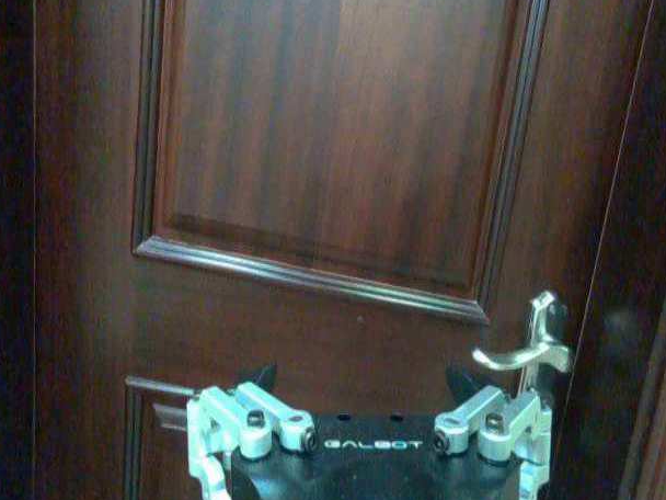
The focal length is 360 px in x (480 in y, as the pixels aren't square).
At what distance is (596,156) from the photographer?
419mm

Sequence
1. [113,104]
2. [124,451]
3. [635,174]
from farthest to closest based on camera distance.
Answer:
1. [124,451]
2. [113,104]
3. [635,174]

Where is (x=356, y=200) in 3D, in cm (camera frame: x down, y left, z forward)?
(-4.7, -3.0, 44.3)

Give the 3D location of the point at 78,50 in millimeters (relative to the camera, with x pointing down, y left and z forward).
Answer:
(-172, 294, 423)

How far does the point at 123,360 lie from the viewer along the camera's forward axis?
1.542ft

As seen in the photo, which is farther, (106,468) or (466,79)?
(106,468)

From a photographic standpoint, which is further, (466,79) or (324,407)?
(324,407)

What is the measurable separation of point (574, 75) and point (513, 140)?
8.7cm

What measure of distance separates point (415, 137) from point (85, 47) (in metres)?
0.393

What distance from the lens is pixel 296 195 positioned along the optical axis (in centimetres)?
44.5

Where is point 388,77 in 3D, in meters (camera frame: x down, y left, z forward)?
(-0.154, -0.066, 0.424)

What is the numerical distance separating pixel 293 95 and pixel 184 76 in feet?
0.426

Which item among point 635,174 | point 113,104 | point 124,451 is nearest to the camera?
point 635,174

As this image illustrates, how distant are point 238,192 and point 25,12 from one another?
0.261m

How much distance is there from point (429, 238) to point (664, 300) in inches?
9.32

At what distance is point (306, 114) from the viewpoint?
0.433 m

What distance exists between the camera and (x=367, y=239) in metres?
0.448

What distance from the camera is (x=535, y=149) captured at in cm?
42.3

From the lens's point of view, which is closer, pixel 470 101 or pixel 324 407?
pixel 470 101

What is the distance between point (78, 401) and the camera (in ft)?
1.564

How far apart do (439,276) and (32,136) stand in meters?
0.499

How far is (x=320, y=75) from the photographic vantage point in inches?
16.82

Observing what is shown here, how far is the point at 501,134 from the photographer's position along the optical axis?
42.4cm
